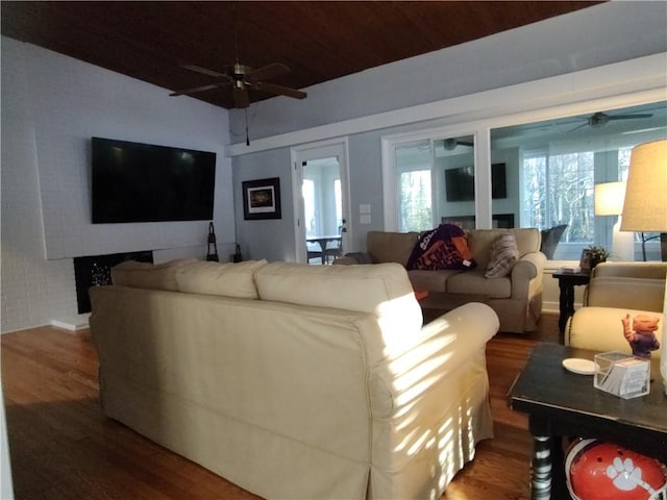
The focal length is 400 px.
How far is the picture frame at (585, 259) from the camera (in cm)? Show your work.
Edges: (585, 248), (585, 270)
Physical span ≈ 19.5 cm
Apparent span = 270 - 248 = 22 px
Distance = focal length · physical span / apparent span = 400 · 19.5 / 22 = 354.5 cm
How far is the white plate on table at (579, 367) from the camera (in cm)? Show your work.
Edges: (561, 363), (596, 368)
Physical span ≈ 11.7 cm
Apparent span = √((596 - 561)² + (368 - 363)²) = 35 px
Distance = focal length · physical span / apparent span = 400 · 11.7 / 35 = 133.7 cm
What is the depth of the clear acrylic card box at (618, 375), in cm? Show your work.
Edges: (593, 375), (650, 375)
Physical span ≈ 16.6 cm
Apparent span = 650 - 593 = 57 px
Distance = focal length · physical span / apparent span = 400 · 16.6 / 57 = 116.5 cm
